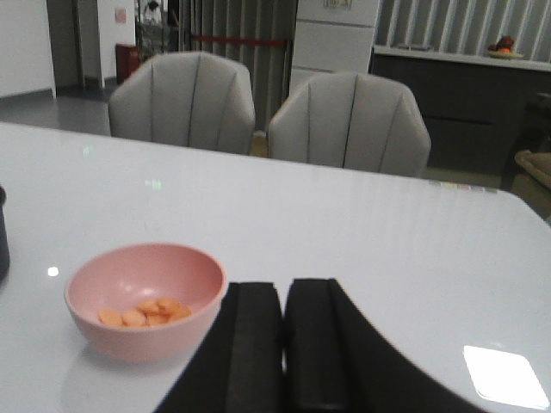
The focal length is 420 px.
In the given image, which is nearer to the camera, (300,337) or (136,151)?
(300,337)

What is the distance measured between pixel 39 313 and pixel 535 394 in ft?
1.493

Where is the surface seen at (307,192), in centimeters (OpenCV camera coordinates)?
(6.3, -0.8, 77.2)

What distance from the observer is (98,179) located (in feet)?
2.444

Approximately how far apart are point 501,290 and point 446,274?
6.3 cm

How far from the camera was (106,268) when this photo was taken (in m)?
0.408

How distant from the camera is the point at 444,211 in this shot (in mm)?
742

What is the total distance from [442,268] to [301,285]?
499 millimetres

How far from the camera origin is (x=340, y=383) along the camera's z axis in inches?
3.28

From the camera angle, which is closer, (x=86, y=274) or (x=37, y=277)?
(x=86, y=274)

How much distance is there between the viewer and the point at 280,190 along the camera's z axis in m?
0.770

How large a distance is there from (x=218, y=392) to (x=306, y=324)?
29mm

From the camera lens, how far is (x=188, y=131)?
1.447m

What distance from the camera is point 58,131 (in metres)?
0.995

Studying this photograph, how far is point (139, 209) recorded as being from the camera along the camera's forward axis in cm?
64.3

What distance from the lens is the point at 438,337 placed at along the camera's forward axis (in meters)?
0.426

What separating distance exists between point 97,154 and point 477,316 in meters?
0.738

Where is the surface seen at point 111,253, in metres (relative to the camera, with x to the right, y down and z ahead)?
(-0.156, 0.055, 0.412)

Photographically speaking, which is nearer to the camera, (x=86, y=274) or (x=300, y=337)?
(x=300, y=337)

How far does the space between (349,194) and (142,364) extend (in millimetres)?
510

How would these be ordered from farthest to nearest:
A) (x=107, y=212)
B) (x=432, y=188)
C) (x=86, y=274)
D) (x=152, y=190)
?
(x=432, y=188), (x=152, y=190), (x=107, y=212), (x=86, y=274)

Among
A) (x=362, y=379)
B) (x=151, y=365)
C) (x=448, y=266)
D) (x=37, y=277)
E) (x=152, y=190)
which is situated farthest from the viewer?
(x=152, y=190)

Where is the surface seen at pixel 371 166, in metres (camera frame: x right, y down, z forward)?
(0.304, -0.093, 1.311)
